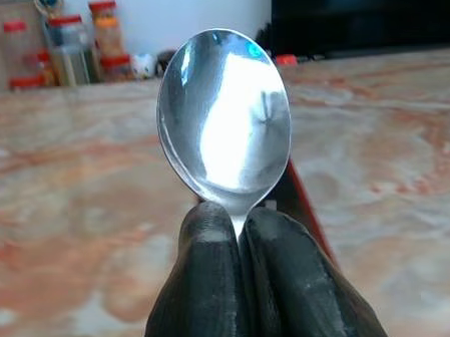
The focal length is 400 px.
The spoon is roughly 4.6 centimeters across.
